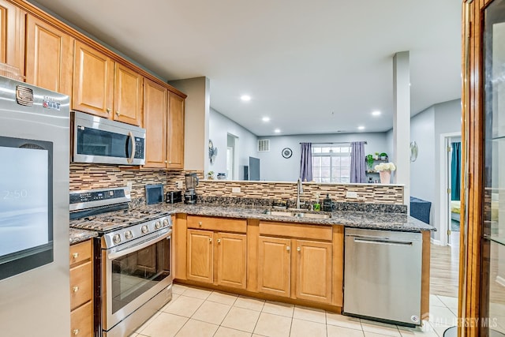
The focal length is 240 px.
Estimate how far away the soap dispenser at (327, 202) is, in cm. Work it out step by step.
Endpoints: (326, 193), (327, 211)
Real span: about 19.8 cm
Apparent span = sqrt((327 - 326)^2 + (211 - 193)^2) = 18 px
Depth = focal length * real span / apparent span = 240 * 19.8 / 18 = 264.0 cm
